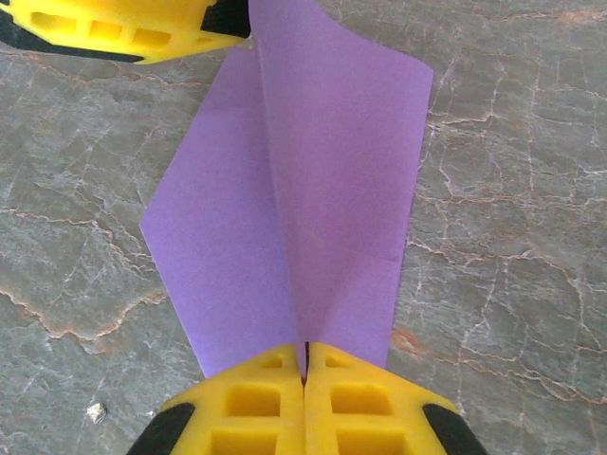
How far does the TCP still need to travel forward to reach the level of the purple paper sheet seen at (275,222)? 2.0 in
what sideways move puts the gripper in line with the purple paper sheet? 0.5 in left
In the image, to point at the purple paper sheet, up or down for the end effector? up
